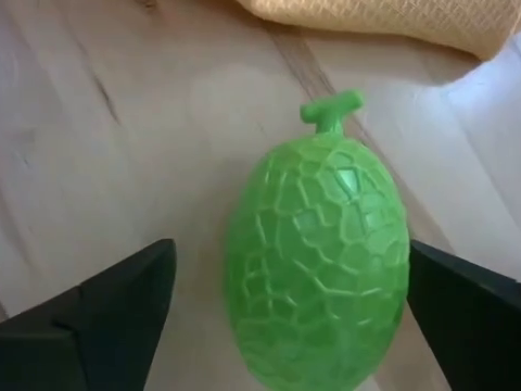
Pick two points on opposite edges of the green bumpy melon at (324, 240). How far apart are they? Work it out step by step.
Physical size ≈ 4.8 cm
Endpoints: (226, 240), (409, 240)
Size in the image = 409 − 226 = 183 px
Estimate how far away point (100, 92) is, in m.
0.115
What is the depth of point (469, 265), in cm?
8.7
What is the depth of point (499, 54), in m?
0.162
